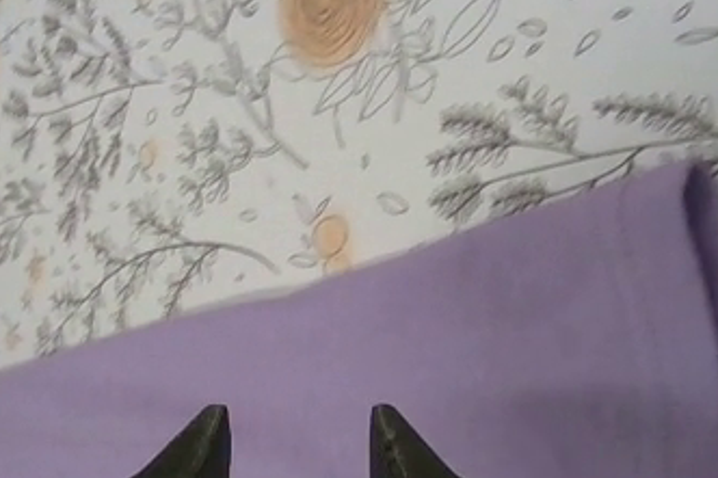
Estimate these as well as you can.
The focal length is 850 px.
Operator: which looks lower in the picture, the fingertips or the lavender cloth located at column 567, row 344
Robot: the fingertips
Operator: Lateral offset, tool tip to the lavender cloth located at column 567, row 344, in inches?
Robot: right 2.3 in
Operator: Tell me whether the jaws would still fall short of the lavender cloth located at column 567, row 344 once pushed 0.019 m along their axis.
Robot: yes
